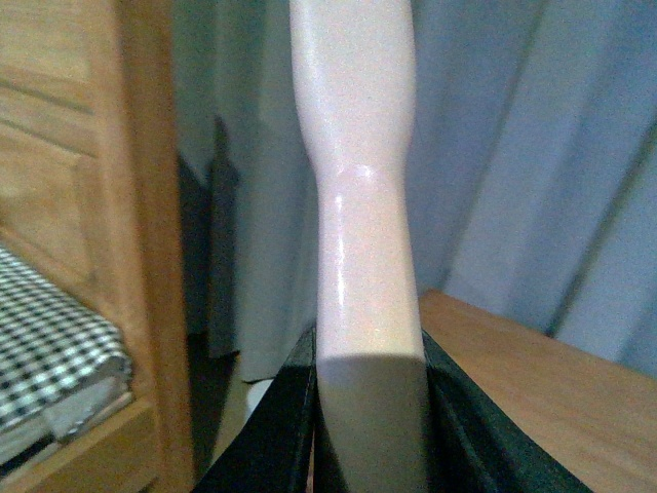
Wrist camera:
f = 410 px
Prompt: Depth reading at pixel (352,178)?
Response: It's 9.7 centimetres away.

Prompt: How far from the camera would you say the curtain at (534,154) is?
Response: Somewhere near 65.7 centimetres.

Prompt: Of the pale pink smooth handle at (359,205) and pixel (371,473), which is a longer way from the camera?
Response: Looks like the pale pink smooth handle at (359,205).

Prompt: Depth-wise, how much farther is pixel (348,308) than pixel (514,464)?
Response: Pixel (348,308) sits 2.3 centimetres further back.

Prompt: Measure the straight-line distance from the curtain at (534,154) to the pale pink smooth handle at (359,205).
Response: About 66.6 centimetres.

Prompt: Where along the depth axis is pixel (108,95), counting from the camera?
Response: It's 36.2 centimetres away.

